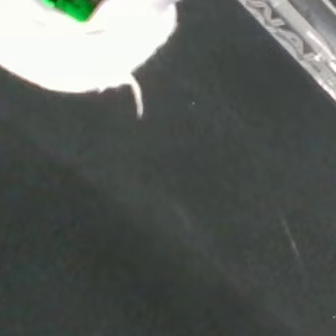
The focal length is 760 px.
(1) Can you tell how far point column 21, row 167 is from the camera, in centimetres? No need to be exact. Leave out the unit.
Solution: 23
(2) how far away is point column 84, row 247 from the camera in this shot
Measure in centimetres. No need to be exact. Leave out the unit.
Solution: 23
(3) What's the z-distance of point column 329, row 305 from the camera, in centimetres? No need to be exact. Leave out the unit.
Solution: 25
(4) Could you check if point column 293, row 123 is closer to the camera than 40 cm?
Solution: Yes.
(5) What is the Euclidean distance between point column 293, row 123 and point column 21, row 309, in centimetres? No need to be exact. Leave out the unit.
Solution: 11
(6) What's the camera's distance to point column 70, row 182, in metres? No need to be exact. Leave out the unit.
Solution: 0.23
